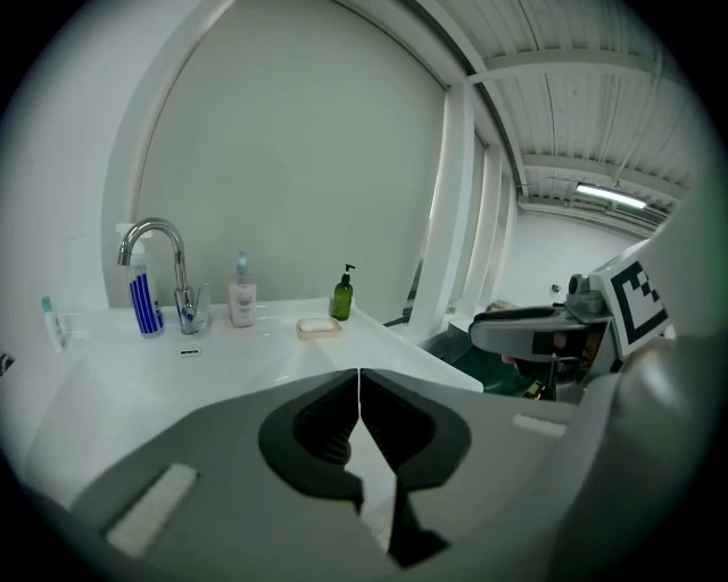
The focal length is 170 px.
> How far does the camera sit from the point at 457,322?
110.0 cm
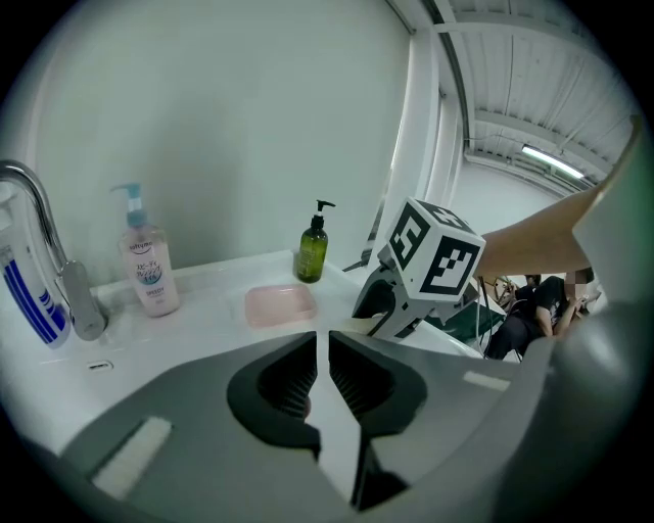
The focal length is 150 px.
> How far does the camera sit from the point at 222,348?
17.6 cm
